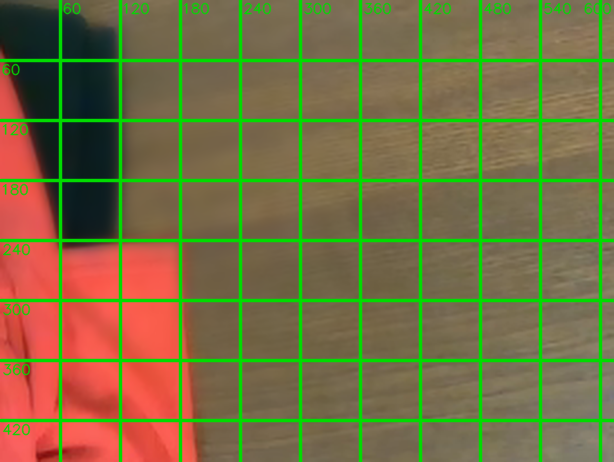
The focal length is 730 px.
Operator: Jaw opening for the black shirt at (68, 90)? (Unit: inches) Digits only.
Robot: 1.8
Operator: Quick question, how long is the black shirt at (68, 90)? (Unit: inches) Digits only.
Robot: 4.6
